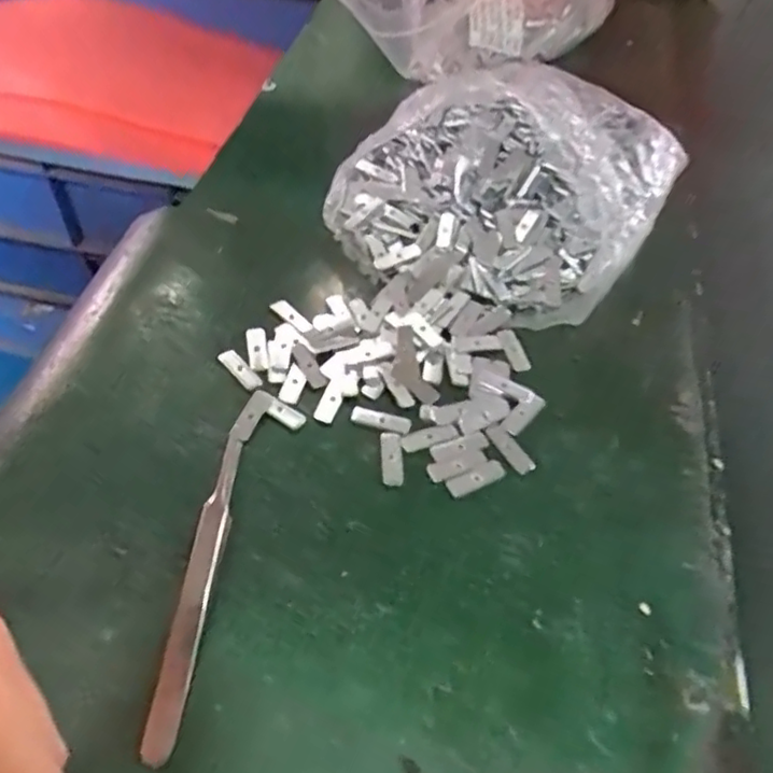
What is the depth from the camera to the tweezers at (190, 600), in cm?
24.4
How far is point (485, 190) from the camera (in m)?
0.342
